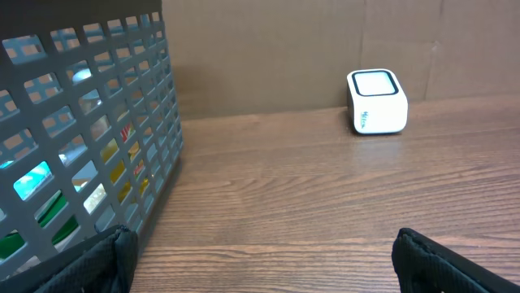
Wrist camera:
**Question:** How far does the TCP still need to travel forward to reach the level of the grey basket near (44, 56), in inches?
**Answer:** About 4.0 inches, forward only.

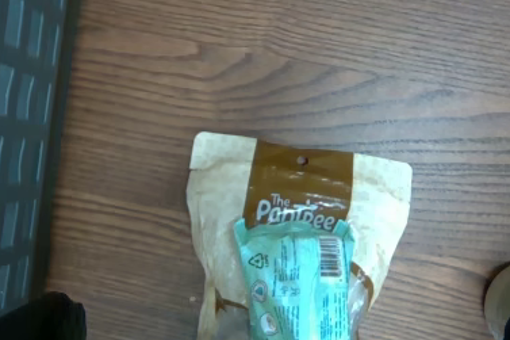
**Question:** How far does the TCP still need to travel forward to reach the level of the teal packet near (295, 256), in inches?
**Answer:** About 5.6 inches, forward only.

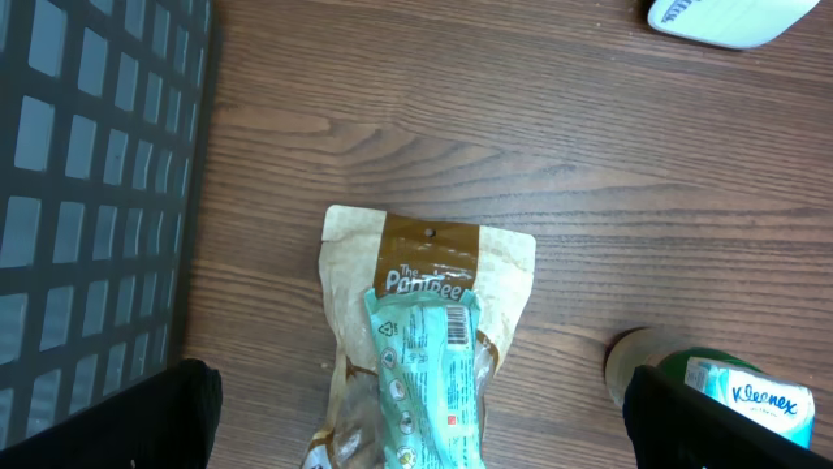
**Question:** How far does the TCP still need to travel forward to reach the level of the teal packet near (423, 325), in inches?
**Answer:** About 5.6 inches, forward only.

